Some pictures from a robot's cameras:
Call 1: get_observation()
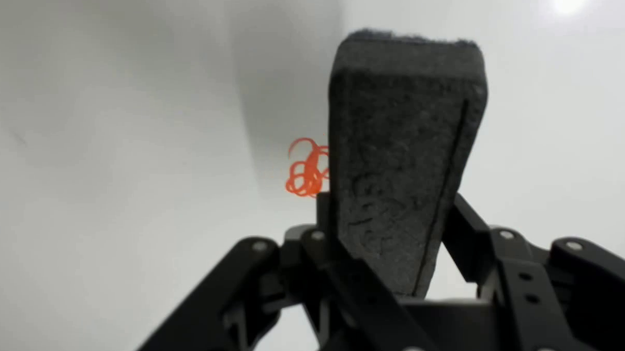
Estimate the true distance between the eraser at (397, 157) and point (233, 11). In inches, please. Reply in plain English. It's about 6.2 inches.
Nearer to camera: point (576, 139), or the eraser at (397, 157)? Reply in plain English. Closer: the eraser at (397, 157)
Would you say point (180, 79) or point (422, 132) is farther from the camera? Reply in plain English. Probably point (180, 79).
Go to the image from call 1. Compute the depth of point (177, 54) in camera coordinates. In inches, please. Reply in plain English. Looks like 9.9 inches.
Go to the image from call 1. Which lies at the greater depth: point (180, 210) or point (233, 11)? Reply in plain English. The farther one is point (180, 210).
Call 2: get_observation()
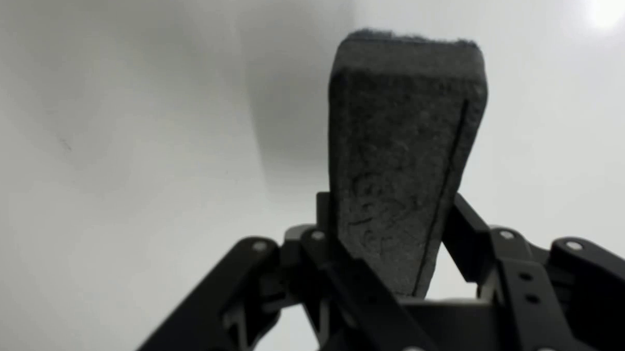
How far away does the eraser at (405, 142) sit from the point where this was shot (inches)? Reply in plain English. I'd say 5.2 inches.
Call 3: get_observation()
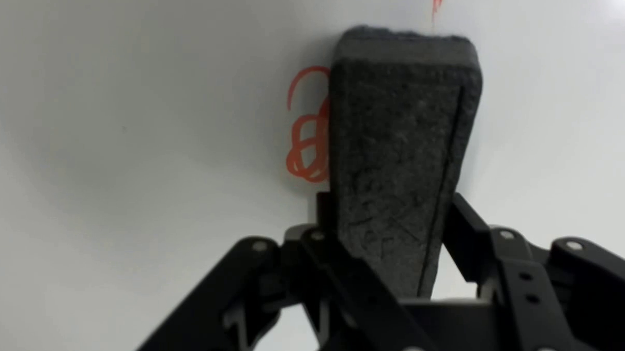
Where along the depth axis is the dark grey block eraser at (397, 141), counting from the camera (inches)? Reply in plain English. I'd say 5.3 inches.
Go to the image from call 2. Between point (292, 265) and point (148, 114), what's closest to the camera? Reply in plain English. It's point (292, 265).
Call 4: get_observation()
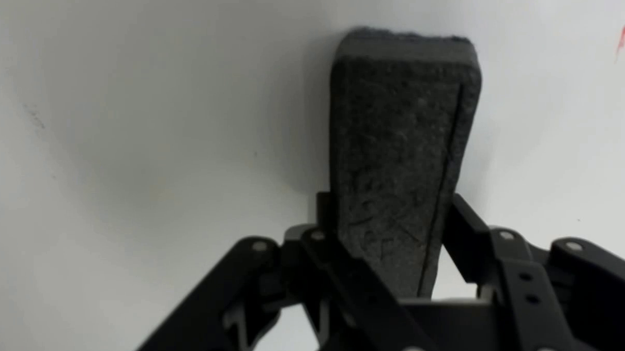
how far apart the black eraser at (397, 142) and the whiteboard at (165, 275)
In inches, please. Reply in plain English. Roughly 6.6 inches.
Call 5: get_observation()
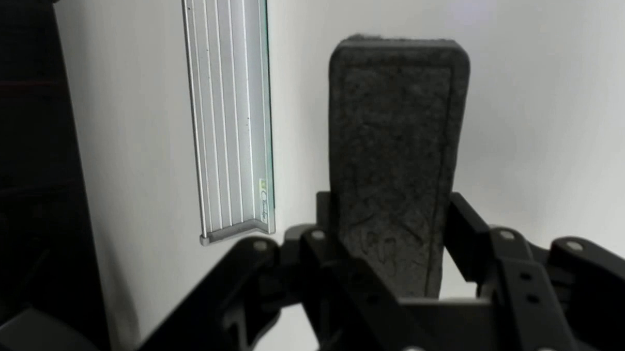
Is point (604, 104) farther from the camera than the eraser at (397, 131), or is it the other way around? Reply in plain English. Point (604, 104) is further.
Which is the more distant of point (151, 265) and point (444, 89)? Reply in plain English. I'd go with point (151, 265).
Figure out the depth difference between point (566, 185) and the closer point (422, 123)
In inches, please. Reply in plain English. 2.9 inches, approximately.
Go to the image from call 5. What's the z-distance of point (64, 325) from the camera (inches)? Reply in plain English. About 28.4 inches from the camera.
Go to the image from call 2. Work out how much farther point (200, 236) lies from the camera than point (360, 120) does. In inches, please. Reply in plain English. About 7.9 inches.
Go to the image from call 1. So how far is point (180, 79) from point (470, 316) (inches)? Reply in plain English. Roughly 9.2 inches in a straight line.
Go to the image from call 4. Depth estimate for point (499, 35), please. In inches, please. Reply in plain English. 5.3 inches.
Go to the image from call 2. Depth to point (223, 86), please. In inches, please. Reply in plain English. Approximately 10.1 inches.
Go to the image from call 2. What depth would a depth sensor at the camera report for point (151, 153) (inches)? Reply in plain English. Somewhere near 11.5 inches.
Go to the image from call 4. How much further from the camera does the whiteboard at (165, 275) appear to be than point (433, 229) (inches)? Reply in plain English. It's 3.1 inches deeper.
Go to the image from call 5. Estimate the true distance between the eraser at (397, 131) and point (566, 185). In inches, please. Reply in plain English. ~5.3 inches
